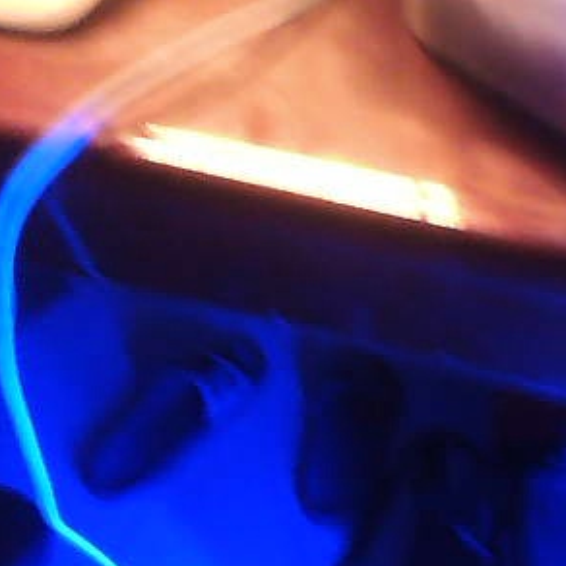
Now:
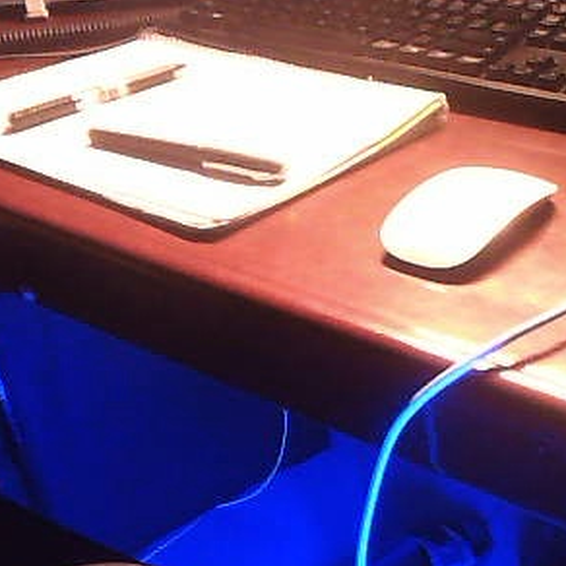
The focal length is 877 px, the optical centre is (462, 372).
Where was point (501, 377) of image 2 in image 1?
[121, 145]
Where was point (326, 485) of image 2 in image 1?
[74, 333]
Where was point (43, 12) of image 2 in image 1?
out of view
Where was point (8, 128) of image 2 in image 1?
out of view
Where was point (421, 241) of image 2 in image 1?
out of view
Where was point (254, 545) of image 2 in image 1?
[1, 409]
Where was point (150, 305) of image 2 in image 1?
out of view
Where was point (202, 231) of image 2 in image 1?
out of view
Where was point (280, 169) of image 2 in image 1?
out of view
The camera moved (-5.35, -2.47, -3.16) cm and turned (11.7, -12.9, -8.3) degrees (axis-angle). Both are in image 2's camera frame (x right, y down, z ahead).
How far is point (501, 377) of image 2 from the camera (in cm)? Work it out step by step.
Same point in image 1: (121, 145)
Lens distortion: small
Without the rotation = (121, 145) rotated by (-11.7, 12.9, 8.3) degrees = (361, 307)
Shift in x = 361 − 501 = -140 px
Pixels from centre = 361 − 462 = -101 px
Depth = (focal length × move right − pixels from centre × move ahead) / shift = (877 × (-5.35) − (-101) × (-3.16)) / (-140) = (-4691.95 − 319.16) / (-140) = -5011.11 / (-140) = 35.8 cm
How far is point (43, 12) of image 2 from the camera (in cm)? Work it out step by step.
Same point in image 1: out of view, so can't triangulate
Depth by eye ≈ 81.5 cm
